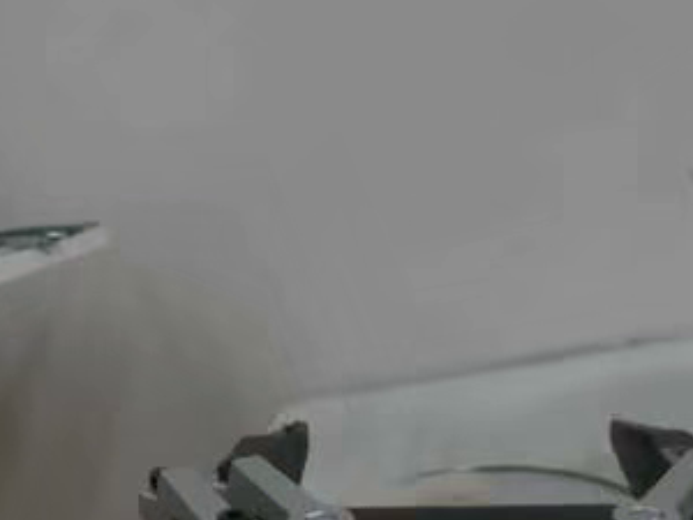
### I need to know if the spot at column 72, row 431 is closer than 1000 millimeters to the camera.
Yes.

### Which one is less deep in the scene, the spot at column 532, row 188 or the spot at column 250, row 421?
The spot at column 532, row 188.

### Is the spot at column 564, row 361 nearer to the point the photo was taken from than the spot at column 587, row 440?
No.

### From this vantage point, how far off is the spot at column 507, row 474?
About 504 millimeters.

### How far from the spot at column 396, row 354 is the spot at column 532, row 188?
About 210 millimeters.

